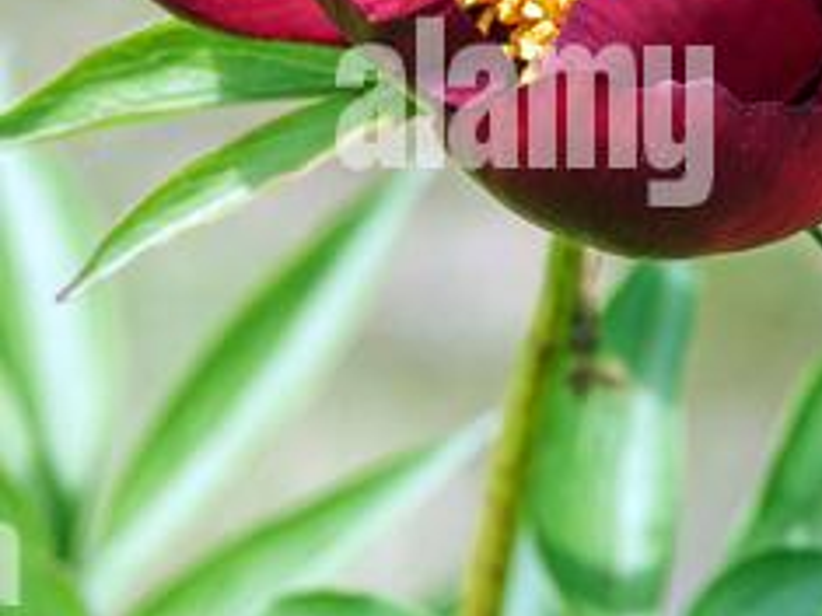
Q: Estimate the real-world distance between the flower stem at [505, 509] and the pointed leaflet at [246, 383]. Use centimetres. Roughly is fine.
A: 8 cm
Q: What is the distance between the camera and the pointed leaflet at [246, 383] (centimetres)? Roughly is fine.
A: 61 cm
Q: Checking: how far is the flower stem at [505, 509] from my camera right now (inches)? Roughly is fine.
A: 21 in
